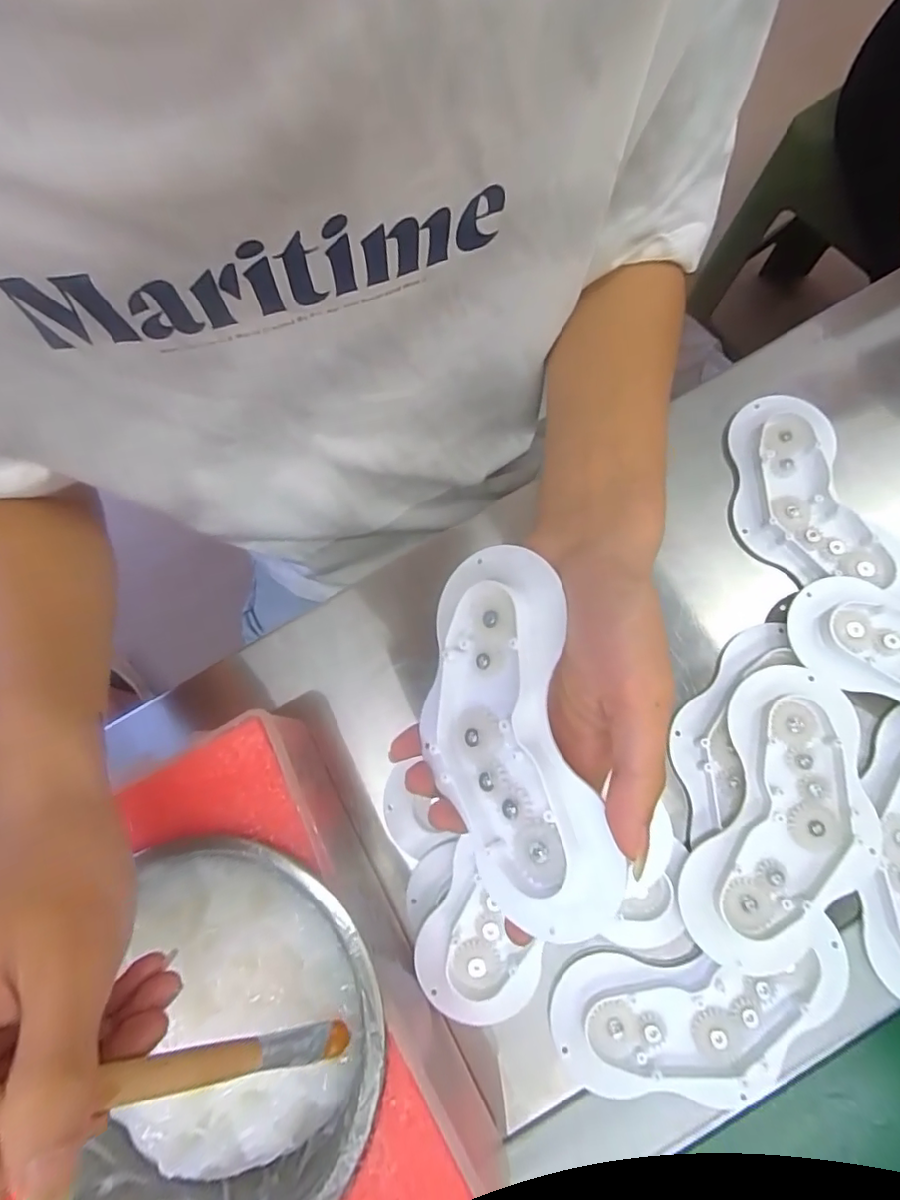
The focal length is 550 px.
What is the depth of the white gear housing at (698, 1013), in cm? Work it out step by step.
Opposite edges: (549, 1028), (849, 981)
Actual size ≈ 15.2 cm
Size in pixels = √((849 - 549)² + (1028 - 981)²) = 304 px
Depth = focal length · actual size / size in pixels = 550 · 15.2 / 304 = 27.5 cm
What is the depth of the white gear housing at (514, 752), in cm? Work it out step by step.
Opposite edges: (471, 556), (562, 944)
Actual size ≈ 16.5 cm
Size in pixels = √((562 - 471)² + (944 - 556)²) = 399 px
Depth = focal length · actual size / size in pixels = 550 · 16.5 / 399 = 22.7 cm
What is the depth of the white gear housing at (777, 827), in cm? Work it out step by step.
Opposite edges: (830, 681), (746, 973)
Actual size ≈ 15.5 cm
Size in pixels = √((830 - 746)² + (973 - 681)²) = 304 px
Depth = focal length · actual size / size in pixels = 550 · 15.5 / 304 = 28.0 cm
